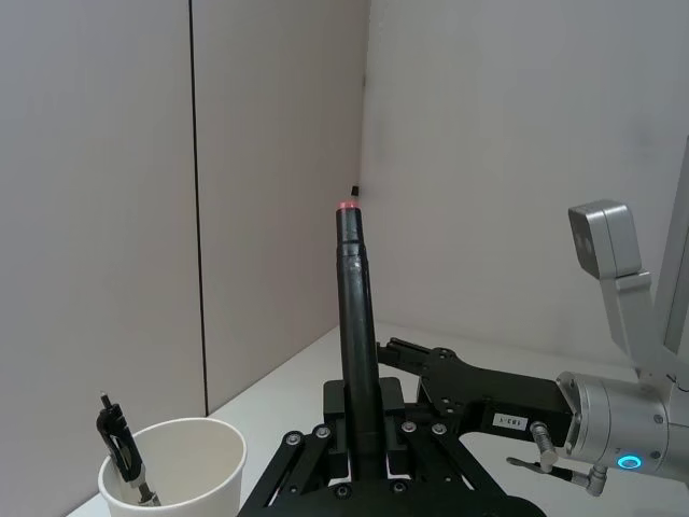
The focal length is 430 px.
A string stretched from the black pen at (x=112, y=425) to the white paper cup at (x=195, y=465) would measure 7 cm.
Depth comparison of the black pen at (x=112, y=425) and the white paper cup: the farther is the white paper cup.
